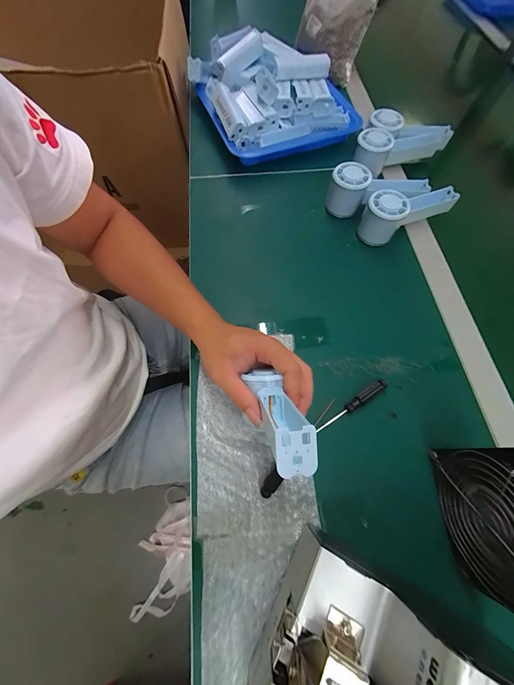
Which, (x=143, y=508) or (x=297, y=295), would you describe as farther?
(x=143, y=508)

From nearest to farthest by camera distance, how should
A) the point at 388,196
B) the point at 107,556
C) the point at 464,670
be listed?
1. the point at 464,670
2. the point at 388,196
3. the point at 107,556

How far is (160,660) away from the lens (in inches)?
28.59

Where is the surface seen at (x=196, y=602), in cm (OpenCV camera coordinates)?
(-5.6, 24.1, 24.3)

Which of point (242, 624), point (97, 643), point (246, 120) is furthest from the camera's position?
point (97, 643)

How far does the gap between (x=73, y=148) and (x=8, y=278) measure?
0.518 ft

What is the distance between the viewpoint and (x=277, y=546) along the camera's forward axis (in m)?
0.262

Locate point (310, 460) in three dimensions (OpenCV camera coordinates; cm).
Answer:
(3.3, 7.4, 16.4)

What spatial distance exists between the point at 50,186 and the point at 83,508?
1081mm

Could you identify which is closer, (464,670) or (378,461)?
(464,670)

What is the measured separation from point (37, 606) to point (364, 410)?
105.5 cm

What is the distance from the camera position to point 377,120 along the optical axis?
0.445m

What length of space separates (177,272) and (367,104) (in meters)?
0.606

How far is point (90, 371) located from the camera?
1.025 ft

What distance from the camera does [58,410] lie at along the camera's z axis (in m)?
0.257

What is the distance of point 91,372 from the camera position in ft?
1.028

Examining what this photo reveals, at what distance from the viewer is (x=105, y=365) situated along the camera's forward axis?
339 mm

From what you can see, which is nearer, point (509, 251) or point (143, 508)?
point (509, 251)

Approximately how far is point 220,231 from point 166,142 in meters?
0.212

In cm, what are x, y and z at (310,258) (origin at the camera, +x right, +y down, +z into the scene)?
(9.5, -14.9, 46.9)

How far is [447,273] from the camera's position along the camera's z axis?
39.6 centimetres

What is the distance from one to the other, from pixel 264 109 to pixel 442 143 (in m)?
0.317

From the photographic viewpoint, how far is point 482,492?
229 mm
